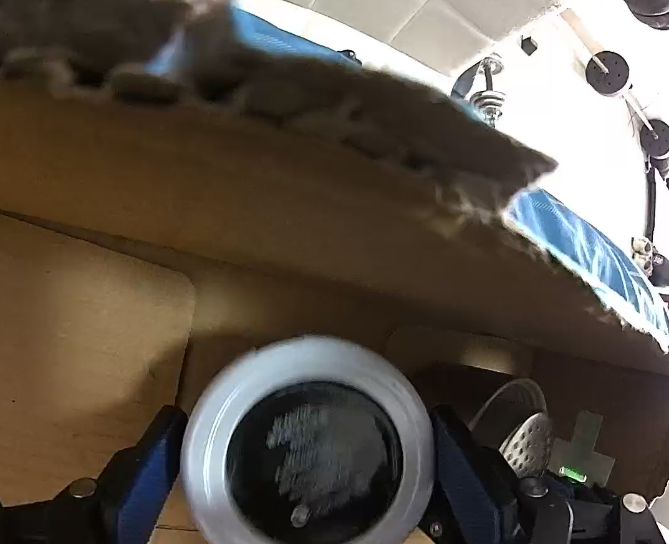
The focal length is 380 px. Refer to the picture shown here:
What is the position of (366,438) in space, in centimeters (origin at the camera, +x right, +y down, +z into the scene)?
(0.9, 4.6, 9.9)

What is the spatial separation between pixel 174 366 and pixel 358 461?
0.242ft

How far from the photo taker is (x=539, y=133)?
1.364 meters

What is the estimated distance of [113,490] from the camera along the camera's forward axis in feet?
0.213

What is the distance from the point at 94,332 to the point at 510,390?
0.158 metres

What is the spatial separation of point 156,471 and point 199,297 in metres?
0.064

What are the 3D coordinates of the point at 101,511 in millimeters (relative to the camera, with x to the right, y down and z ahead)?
(-50, 51, 59)

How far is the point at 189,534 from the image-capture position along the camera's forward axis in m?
0.129

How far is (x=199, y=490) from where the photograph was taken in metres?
0.084

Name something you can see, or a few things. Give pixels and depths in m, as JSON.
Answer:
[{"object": "cardboard box", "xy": [40, 355], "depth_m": 0.103}, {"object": "white-rimmed cosmetic compact", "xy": [307, 460], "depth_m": 0.094}]

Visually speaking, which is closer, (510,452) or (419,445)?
(419,445)

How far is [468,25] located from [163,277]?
0.536m

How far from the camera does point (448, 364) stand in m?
0.173

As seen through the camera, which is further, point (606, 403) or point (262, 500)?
point (606, 403)

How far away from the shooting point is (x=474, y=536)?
0.069 metres

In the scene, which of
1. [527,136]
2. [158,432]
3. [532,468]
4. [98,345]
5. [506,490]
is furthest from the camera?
[527,136]

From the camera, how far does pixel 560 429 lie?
0.184 metres

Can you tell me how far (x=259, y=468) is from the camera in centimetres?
9.0
